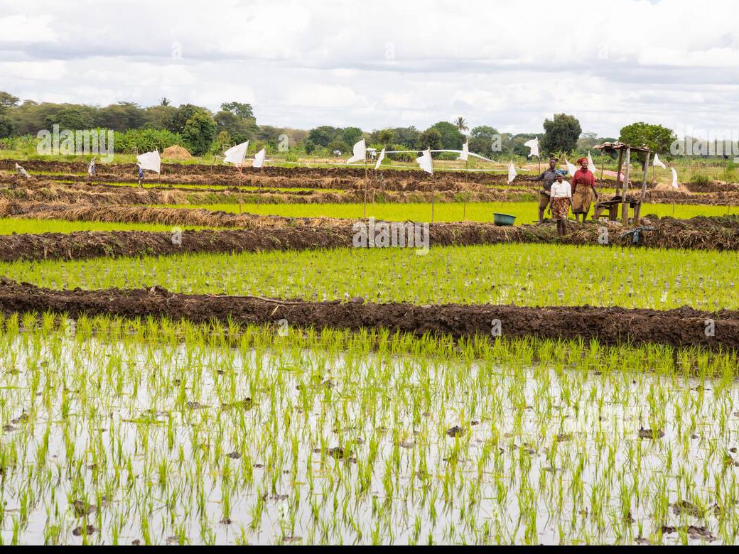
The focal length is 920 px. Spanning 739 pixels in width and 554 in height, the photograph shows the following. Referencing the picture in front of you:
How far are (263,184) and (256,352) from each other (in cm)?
2856

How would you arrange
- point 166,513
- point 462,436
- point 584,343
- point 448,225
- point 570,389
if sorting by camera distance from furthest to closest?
point 448,225 → point 584,343 → point 570,389 → point 462,436 → point 166,513

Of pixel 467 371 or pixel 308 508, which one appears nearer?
pixel 308 508

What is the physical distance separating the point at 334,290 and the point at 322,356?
131 inches

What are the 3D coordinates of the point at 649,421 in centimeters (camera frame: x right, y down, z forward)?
(162, 84, 530)

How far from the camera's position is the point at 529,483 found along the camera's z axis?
4.26 metres

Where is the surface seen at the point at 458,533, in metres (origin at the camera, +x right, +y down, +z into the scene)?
(0.36, 1.03, 3.70)

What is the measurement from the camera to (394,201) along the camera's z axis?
29.8m

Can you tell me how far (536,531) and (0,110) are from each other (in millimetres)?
80847

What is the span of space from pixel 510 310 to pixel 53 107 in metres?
75.9

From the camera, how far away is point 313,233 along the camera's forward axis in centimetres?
1593

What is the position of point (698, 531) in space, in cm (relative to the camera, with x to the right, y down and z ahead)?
(133, 103, 370)

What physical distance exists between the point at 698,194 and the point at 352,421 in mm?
34889

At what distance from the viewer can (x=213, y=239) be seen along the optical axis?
14627mm

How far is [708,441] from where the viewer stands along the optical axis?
4.90 m

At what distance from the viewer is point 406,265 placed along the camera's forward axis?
13.0 m

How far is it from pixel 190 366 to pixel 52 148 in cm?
5138

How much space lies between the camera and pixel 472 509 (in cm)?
393

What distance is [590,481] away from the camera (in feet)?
14.1

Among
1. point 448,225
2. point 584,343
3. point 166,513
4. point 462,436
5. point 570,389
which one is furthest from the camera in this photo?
point 448,225

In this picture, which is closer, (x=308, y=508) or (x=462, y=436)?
(x=308, y=508)

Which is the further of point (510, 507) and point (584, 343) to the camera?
point (584, 343)

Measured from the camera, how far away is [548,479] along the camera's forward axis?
436cm
